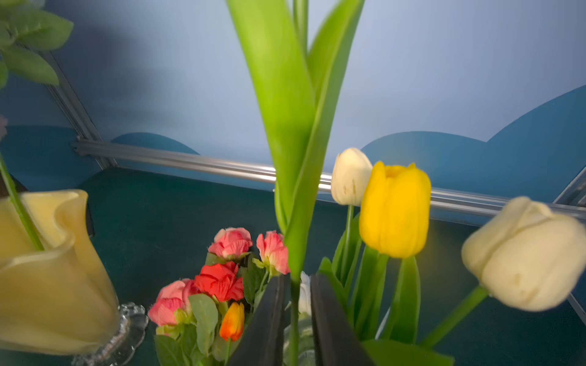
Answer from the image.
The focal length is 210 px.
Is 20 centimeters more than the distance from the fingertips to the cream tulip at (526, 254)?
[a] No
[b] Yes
b
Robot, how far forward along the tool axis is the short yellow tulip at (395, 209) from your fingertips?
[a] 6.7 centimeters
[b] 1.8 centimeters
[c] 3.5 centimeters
b
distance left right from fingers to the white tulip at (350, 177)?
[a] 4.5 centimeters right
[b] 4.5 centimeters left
a
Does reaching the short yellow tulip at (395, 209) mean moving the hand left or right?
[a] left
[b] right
b
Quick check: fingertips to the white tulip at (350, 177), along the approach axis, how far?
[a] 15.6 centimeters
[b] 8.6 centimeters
b
